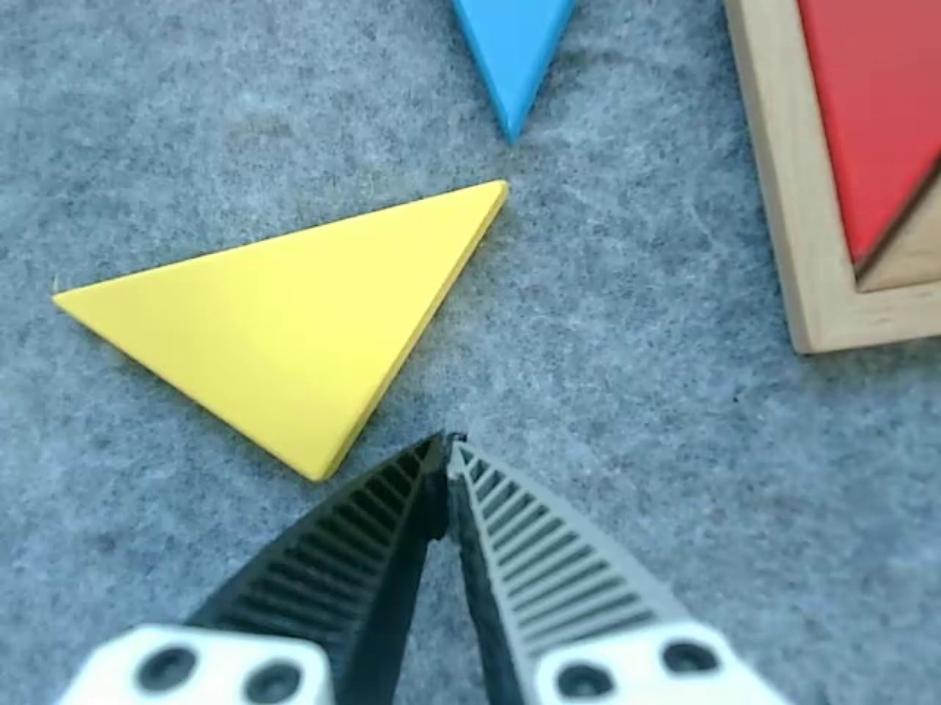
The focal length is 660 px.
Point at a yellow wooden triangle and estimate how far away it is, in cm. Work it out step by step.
Position in the image: (294, 323)
Edge pixels: (279, 237), (338, 464)
Size in the image = √((338 − 279)² + (464 − 237)²) = 235 px
True size ≈ 4.5 cm
Distance = focal length × true size / size in the image = 660 × 4.5 / 235 = 12.6 cm
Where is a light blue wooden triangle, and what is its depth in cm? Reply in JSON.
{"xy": [512, 43], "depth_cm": 12.4}
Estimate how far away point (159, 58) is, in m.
0.14
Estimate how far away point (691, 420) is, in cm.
12.4
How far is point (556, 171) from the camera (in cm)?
13.0
